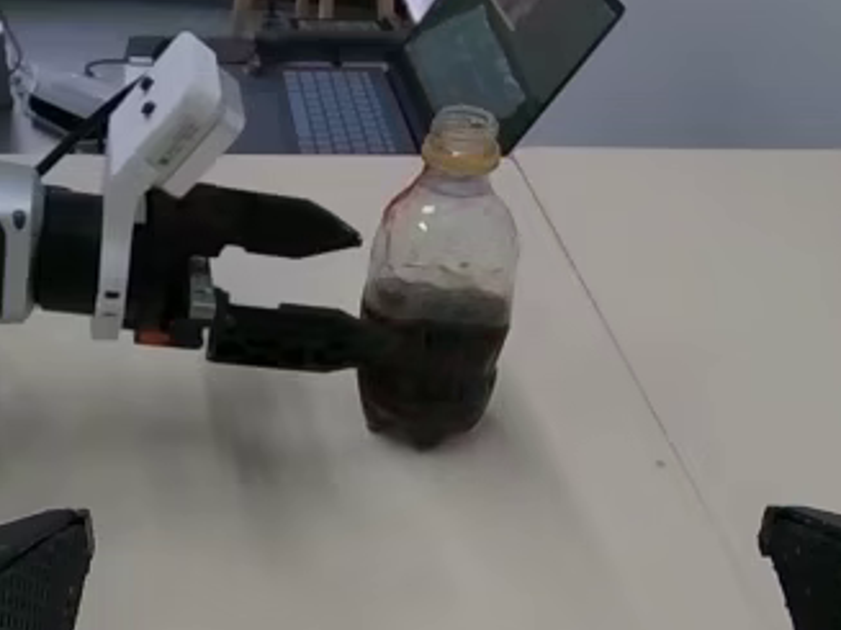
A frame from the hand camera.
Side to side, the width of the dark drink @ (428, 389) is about 0.059 metres.
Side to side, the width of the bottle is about 0.060 metres.
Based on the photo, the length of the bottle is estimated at 0.150 metres.
